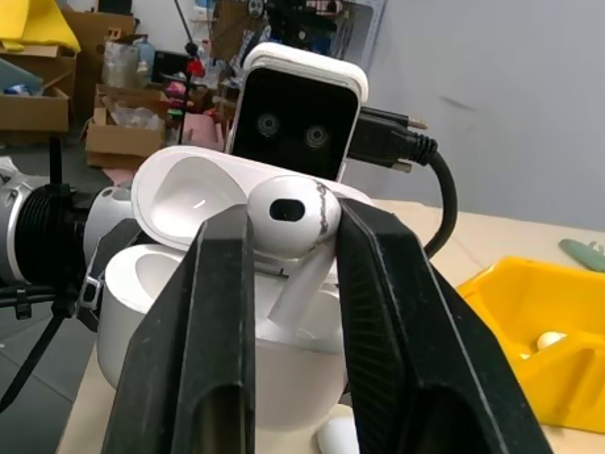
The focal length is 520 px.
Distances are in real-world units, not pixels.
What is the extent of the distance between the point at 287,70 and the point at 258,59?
0.011 metres

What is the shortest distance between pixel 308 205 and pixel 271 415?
0.136 ft

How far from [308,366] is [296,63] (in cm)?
10.7

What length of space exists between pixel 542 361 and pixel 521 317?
0.369 feet

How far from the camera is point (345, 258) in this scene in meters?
0.091

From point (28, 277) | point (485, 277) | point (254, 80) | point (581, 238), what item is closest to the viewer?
point (254, 80)

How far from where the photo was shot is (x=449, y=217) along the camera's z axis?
21.6 centimetres

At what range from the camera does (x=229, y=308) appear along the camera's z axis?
0.064 metres

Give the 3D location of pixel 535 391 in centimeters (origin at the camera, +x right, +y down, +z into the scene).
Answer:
(14.8, 10.4, 34.9)

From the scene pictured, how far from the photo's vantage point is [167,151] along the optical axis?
0.392 feet

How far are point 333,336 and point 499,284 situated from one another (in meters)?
0.352

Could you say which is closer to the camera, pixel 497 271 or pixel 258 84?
pixel 258 84

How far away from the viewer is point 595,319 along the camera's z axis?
1.489 feet

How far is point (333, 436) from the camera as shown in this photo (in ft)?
0.953

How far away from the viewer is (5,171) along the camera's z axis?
284 mm

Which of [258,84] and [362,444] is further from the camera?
[258,84]

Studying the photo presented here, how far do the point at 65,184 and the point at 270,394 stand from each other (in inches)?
8.71

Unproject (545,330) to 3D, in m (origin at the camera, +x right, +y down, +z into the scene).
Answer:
(0.200, 0.085, 0.451)

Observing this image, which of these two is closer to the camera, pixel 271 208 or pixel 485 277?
pixel 271 208

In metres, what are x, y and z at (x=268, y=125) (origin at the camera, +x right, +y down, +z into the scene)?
(-0.012, -0.035, 0.178)

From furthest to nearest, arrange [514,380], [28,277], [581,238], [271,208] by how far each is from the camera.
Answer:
[581,238] → [28,277] → [271,208] → [514,380]

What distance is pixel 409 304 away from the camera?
0.067m

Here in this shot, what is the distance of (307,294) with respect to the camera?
104mm
